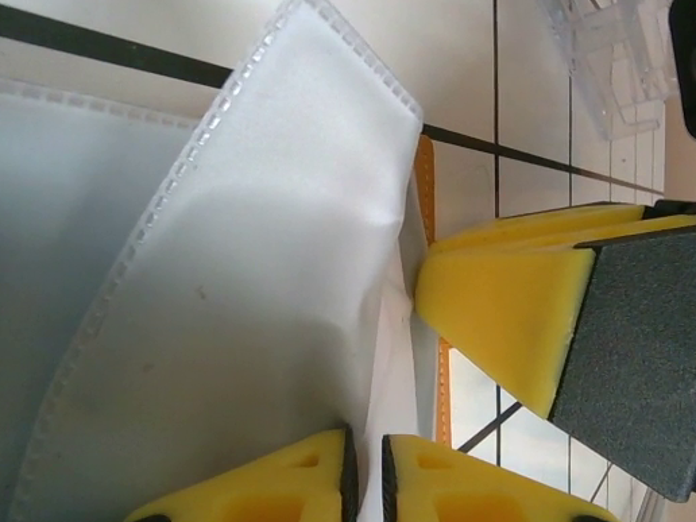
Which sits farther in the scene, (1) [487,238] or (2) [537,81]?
(2) [537,81]

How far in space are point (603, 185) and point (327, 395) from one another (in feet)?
0.980

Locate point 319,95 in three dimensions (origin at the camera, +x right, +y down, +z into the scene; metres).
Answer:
(-0.005, -0.029, 0.093)

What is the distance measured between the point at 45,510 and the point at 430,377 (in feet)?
0.309

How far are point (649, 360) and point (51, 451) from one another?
100mm

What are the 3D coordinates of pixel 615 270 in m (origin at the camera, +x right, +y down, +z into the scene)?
(0.051, 0.002, 0.099)

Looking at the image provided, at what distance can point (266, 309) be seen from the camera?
0.086m

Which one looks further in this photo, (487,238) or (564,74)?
(564,74)

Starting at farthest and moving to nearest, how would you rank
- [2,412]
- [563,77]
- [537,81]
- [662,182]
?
[662,182] > [563,77] > [537,81] > [2,412]

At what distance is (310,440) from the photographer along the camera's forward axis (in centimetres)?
8.6

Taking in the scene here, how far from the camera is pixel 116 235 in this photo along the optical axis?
75mm

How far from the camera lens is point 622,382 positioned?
101mm

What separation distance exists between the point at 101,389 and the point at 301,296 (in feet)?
0.109

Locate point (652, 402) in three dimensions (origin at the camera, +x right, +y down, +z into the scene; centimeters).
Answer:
(5.9, 2.7, 10.0)

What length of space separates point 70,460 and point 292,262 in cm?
4.2

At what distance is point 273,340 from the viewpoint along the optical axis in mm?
86

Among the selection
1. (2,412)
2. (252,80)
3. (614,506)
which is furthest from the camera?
(614,506)

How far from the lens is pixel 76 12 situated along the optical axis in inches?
2.85

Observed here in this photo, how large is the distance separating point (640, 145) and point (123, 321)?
0.474 meters

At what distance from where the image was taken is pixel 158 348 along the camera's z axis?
2.92 inches

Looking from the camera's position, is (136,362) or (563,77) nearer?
(136,362)

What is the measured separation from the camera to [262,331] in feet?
0.279

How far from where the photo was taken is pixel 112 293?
0.072m
